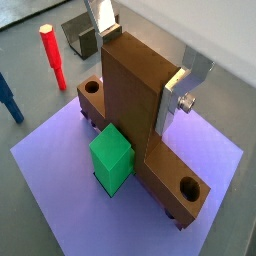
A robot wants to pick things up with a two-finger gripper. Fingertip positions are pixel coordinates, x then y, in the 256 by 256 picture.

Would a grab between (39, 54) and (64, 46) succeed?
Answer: Yes

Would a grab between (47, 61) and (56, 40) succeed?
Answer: Yes

